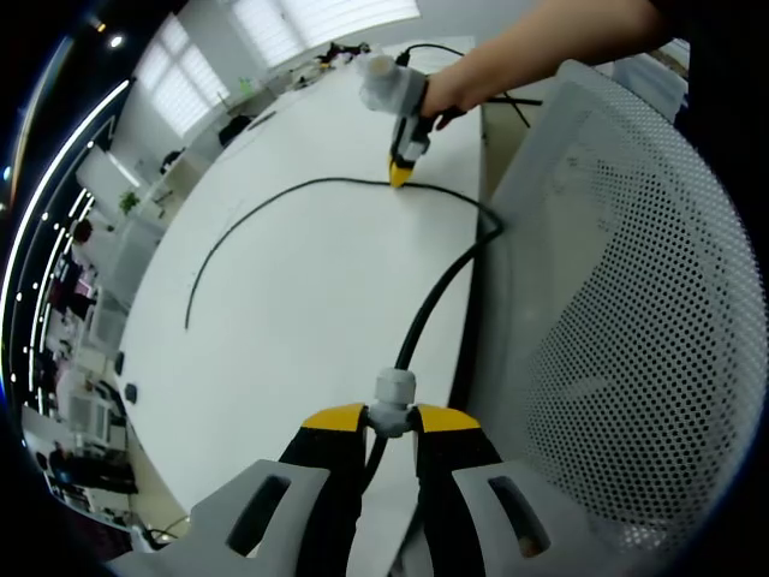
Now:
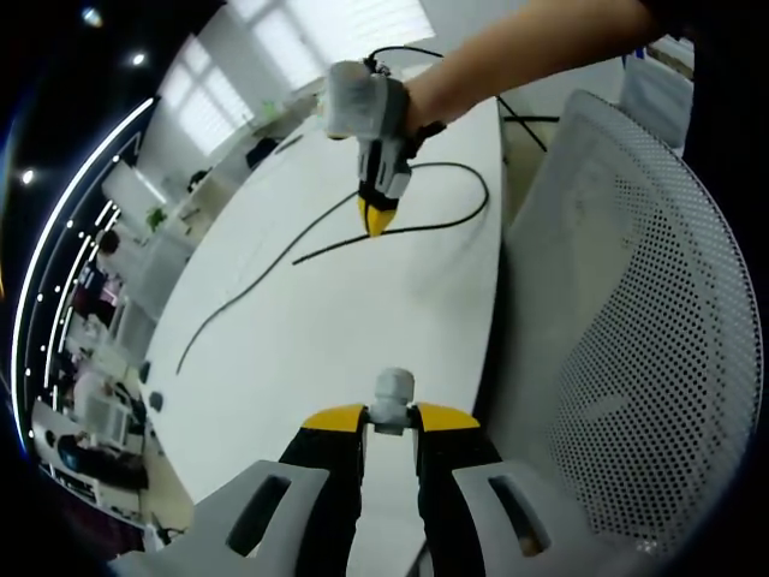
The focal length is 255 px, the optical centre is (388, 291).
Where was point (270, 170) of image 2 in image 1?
[243, 145]
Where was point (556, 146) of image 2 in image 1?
[542, 119]
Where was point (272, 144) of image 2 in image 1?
[245, 122]
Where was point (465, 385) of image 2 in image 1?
[441, 371]
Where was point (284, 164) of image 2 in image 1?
[256, 139]
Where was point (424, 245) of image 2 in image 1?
[398, 223]
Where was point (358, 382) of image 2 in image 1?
[329, 369]
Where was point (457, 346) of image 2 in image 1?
[432, 331]
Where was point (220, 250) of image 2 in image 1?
[190, 232]
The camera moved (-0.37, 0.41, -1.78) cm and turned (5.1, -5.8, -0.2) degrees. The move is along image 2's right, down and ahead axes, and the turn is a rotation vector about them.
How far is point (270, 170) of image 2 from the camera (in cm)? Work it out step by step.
Match in image 1: (243, 145)
Lens distortion: too large to triangulate
Depth ≈ 93.6 cm
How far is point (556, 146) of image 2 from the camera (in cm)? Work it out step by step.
Match in image 1: (542, 119)
Lens distortion: too large to triangulate
Depth ≈ 17.5 cm
